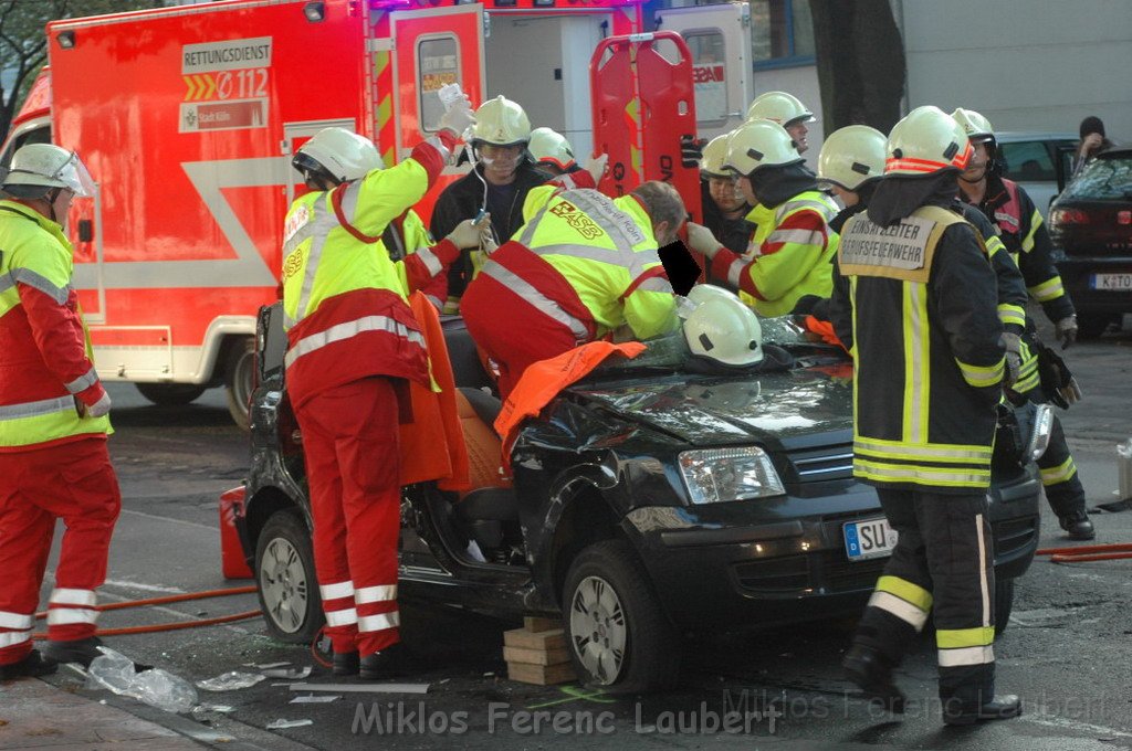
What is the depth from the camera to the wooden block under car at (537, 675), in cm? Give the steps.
Edges: (507, 673), (576, 675)
Real span parallel to the image plane ≈ 24.0 cm
Apparent span = √((576 − 507)² + (675 − 673)²) = 69 px
Focal length ≈ 3750 px
Distance from the camera = focal length × real span ÷ apparent span = 3750 × 24.0 ÷ 69 = 1304.3 cm
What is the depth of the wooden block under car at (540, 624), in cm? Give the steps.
Edges: (523, 624), (562, 624)
Real span parallel to the image plane ≈ 13.8 cm
Apparent span = 562 − 523 = 39 px
Distance from the camera = focal length × real span ÷ apparent span = 3750 × 13.8 ÷ 39 = 1326.9 cm
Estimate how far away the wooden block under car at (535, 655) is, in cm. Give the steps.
Edges: (503, 655), (568, 658)
Real span parallel to the image plane ≈ 22.5 cm
Apparent span = √((568 − 503)² + (658 − 655)²) = 65 px
Distance from the camera = focal length × real span ÷ apparent span = 3750 × 22.5 ÷ 65 = 1298.1 cm
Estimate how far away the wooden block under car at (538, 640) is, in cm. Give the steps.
Edges: (504, 639), (565, 639)
Real span parallel to the image plane ≈ 21.4 cm
Apparent span = 565 − 504 = 61 px
Distance from the camera = focal length × real span ÷ apparent span = 3750 × 21.4 ÷ 61 = 1315.6 cm
